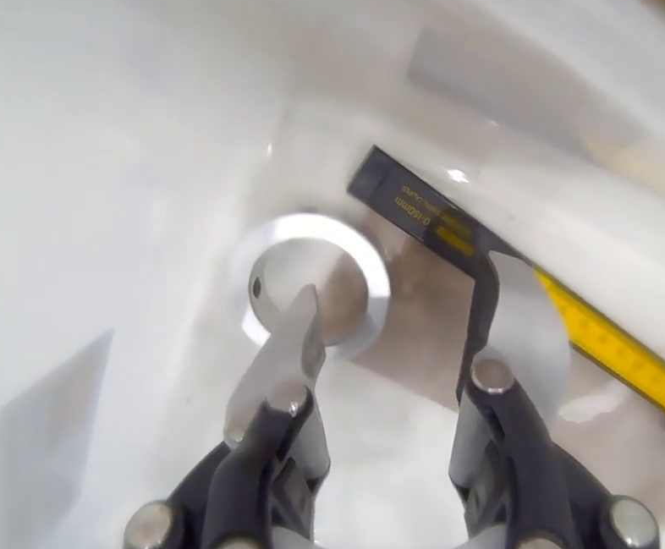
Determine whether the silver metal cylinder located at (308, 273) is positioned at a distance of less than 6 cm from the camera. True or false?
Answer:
False.
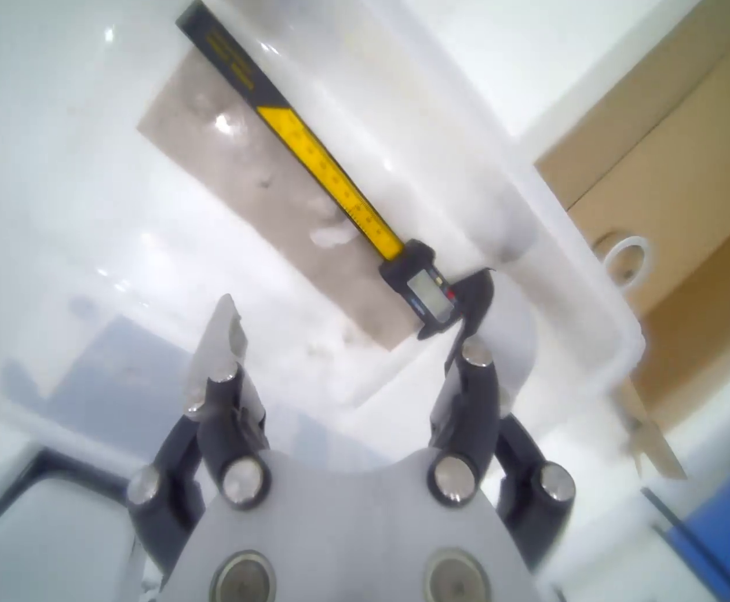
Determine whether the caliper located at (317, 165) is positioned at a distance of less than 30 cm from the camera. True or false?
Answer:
True.
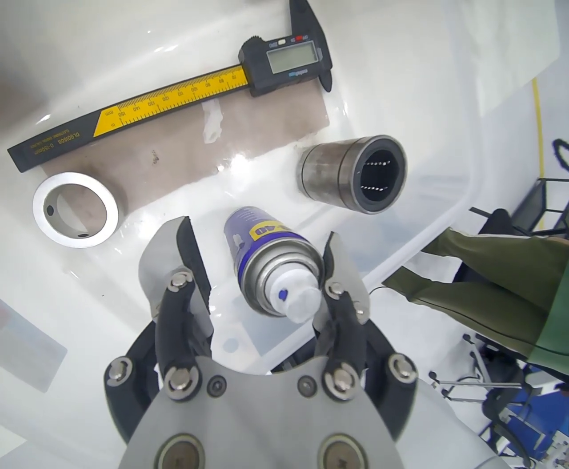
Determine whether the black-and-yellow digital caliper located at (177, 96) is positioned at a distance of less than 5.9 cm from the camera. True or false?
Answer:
False.
